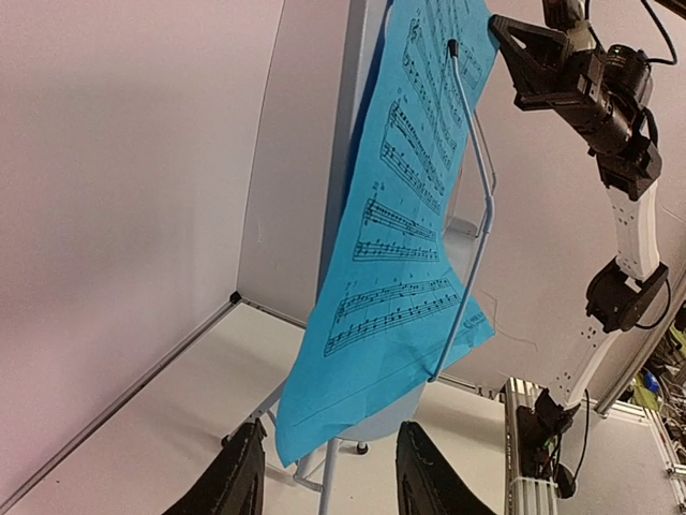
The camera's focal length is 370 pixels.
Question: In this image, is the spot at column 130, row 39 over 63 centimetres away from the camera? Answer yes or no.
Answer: no

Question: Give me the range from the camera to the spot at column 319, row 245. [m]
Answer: About 0.827 metres.

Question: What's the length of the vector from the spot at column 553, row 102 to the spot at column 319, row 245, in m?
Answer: Straight line: 0.610 metres.

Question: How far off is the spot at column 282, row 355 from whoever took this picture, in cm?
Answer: 77.8 centimetres.

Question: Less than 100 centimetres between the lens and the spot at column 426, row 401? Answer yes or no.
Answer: yes

